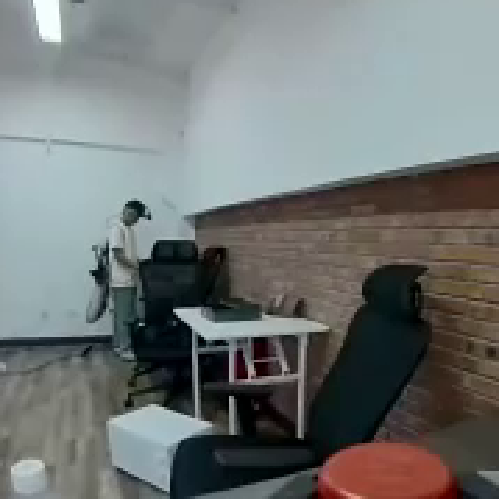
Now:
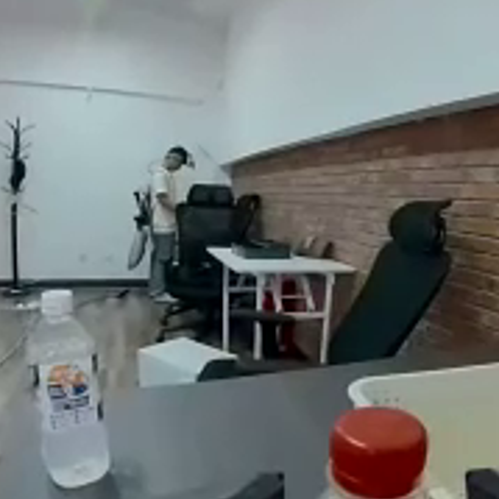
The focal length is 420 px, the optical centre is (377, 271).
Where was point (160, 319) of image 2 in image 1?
[127, 380]
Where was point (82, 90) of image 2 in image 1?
[41, 142]
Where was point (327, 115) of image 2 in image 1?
[293, 172]
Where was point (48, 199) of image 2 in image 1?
[8, 254]
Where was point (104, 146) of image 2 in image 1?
[64, 198]
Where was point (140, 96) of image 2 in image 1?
[101, 147]
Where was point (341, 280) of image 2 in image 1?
[315, 340]
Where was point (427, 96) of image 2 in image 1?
[396, 157]
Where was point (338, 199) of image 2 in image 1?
[307, 255]
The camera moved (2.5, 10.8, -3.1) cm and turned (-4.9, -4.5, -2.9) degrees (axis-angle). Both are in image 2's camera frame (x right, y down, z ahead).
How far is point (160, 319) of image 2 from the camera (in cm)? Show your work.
Match in image 1: (127, 380)
Lens distortion: too large to triangulate
Depth ≈ 330.9 cm
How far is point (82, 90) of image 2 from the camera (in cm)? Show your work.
Match in image 1: (41, 142)
Lens distortion: too large to triangulate
Depth ≈ 368.5 cm
